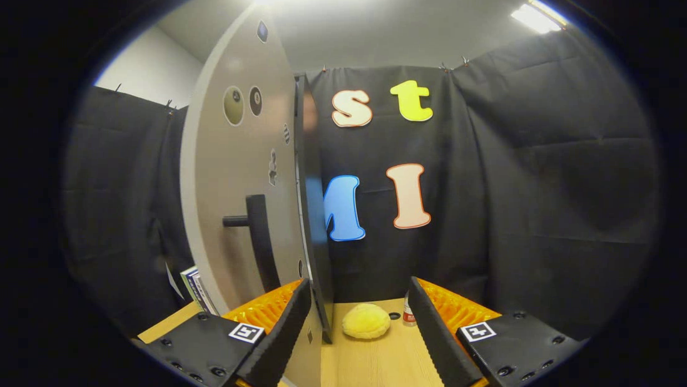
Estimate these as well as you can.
**Is the distance from the camera to the spot at pixel [252, 306] smaller than the distance from the camera to the spot at pixel [407, 153]? Reply YES or NO.**
YES

**How far off is the spot at pixel [376, 134] from whoever took this picture in meters? Number only.**
0.801

**What is the distance between the camera and the spot at pixel [413, 193] in meters? Number only.**
0.764

